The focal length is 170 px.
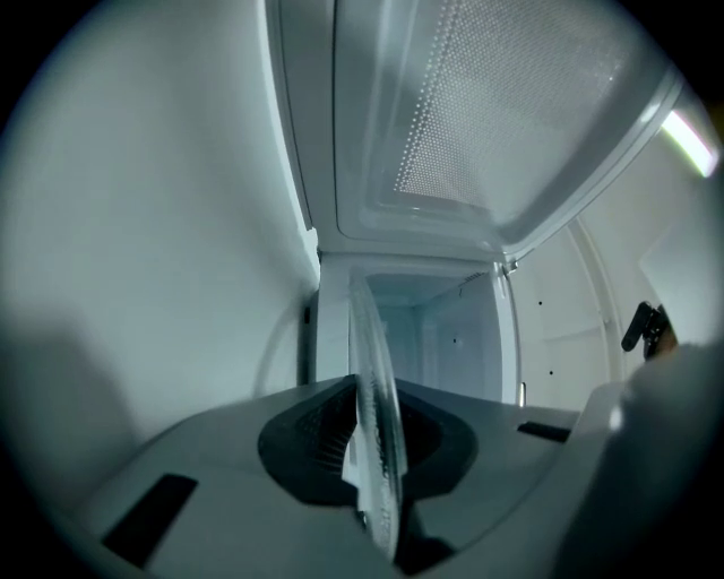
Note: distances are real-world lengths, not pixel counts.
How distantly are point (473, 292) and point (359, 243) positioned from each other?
0.18 meters

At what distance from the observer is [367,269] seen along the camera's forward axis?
176mm

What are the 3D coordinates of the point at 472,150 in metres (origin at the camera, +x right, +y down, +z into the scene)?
(0.067, -0.086, 0.077)

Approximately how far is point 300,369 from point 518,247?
0.848ft

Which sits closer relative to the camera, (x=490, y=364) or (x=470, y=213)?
(x=470, y=213)

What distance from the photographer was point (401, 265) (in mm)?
175

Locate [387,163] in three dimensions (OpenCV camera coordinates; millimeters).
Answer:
(15, -77, 89)

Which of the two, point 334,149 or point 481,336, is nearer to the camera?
point 334,149

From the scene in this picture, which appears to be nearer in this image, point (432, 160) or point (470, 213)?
point (432, 160)

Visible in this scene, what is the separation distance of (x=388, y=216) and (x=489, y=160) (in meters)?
0.08

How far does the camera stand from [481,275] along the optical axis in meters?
0.20

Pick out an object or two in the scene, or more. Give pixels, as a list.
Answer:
- plate (372,385)

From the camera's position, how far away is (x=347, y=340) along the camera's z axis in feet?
0.48

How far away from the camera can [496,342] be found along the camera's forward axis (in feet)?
0.56

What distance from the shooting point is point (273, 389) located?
0.11 m

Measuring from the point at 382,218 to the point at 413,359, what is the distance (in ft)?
1.19

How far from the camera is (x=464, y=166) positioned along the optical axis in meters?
0.09

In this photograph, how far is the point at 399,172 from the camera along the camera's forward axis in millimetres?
95
